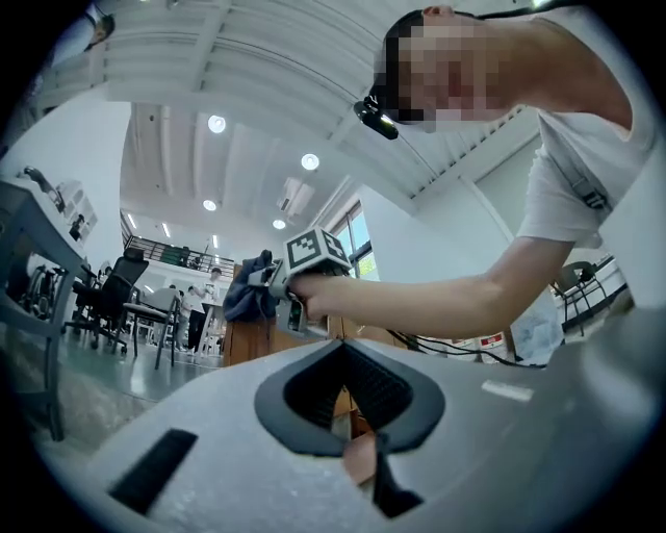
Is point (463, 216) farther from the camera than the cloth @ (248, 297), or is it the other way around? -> Point (463, 216).
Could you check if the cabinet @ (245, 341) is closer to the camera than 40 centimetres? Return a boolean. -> True
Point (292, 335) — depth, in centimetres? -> Around 21.8 centimetres.
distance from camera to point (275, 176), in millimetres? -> Around 5307 millimetres.
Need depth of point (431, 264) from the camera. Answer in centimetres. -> Around 242.5 centimetres.
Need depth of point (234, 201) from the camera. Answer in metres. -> Around 6.081 metres.
